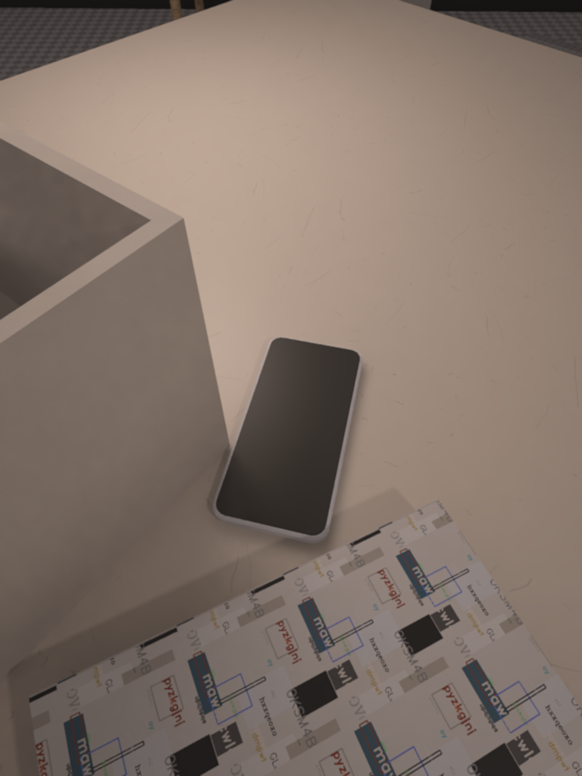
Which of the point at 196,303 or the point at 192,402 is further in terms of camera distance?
the point at 192,402

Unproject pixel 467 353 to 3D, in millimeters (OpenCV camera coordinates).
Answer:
(128, -25, 367)

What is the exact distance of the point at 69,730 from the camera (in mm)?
208

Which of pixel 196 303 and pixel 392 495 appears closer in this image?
pixel 196 303

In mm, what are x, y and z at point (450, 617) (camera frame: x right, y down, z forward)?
(74, 106, 233)

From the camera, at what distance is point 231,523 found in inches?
11.34

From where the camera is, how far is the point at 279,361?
352mm

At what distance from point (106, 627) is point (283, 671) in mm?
100

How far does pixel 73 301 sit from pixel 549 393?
0.310 meters

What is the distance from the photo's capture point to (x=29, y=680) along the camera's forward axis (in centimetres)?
24.6

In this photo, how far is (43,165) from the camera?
0.685 feet

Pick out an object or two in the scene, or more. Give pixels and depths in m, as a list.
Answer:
- phone [291,441]: 0.315 m

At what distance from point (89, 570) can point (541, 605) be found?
23.7 centimetres

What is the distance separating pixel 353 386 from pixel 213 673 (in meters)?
0.190

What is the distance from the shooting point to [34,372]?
16.5 cm

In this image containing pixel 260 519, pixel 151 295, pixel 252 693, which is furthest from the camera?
pixel 260 519

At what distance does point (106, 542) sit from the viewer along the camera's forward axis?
25.8 centimetres

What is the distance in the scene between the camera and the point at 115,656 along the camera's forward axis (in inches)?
8.82
